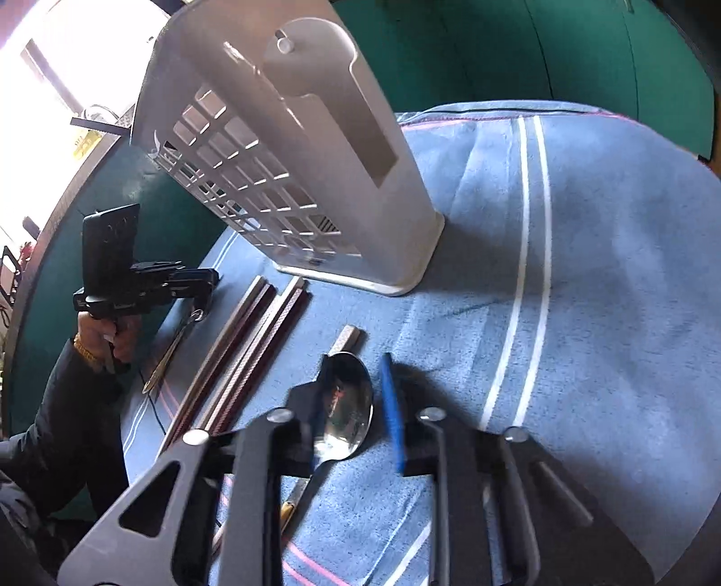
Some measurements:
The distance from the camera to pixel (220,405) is 7 in.
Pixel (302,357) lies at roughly 6 in from the camera.
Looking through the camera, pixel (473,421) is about 4 in away.
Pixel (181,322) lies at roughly 11 in from the camera.
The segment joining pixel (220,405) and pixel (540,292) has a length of 8 in.
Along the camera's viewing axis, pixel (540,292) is 4 in out.
